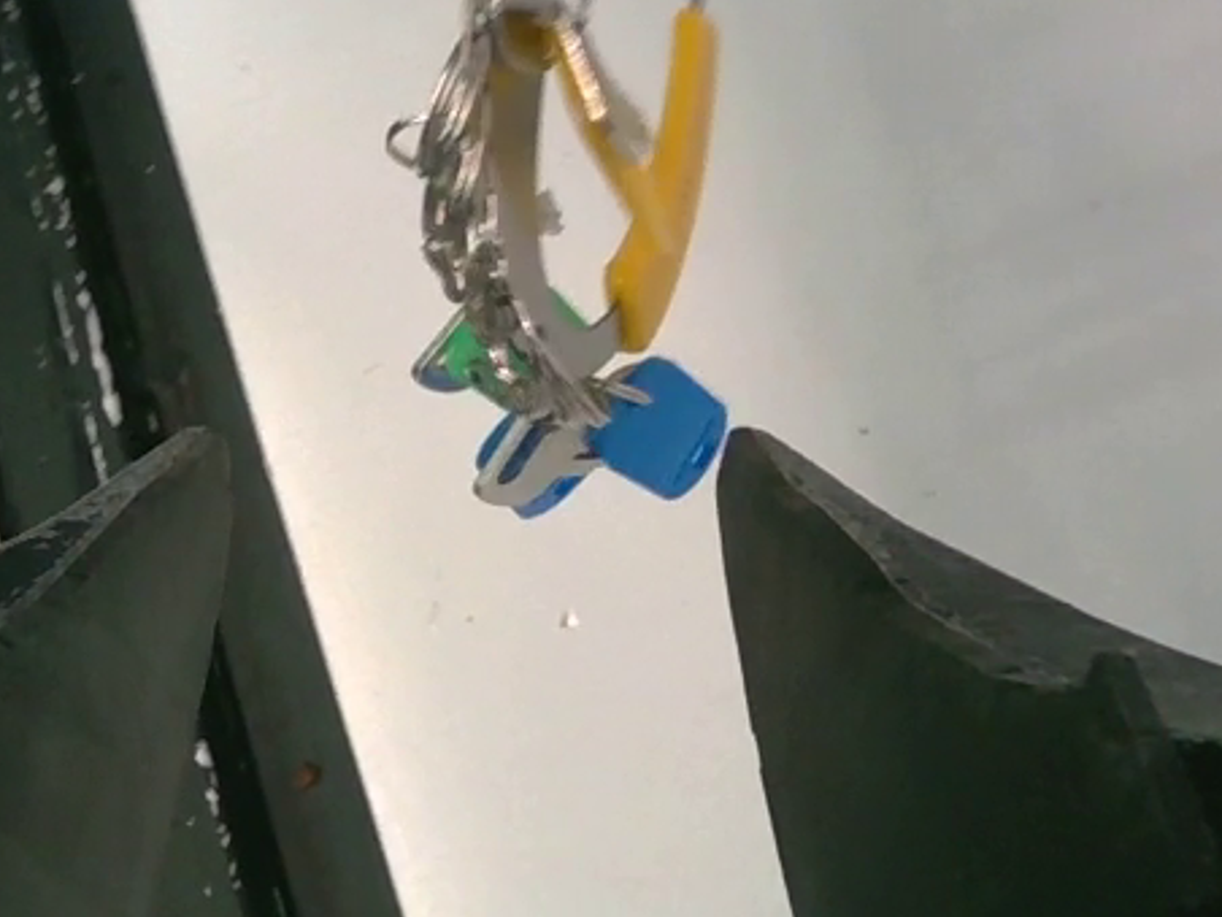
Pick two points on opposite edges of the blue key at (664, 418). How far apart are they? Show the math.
Actual size ≈ 1.8 cm
Endpoints: (633, 482), (688, 373)
Size in the image = sqrt((688 - 633)^2 + (482 - 373)^2) = 122 px
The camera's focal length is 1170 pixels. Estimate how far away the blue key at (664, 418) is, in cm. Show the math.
Depth = focal length * actual size / size in the image = 1170 * 1.8 / 122 = 17.3 cm
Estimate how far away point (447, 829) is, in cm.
31.7
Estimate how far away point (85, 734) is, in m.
0.093
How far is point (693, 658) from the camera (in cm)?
31.9
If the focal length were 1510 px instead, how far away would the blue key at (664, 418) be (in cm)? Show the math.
Depth = focal length * actual size / size in the image = 1510 * 1.8 / 122 = 22.3 cm
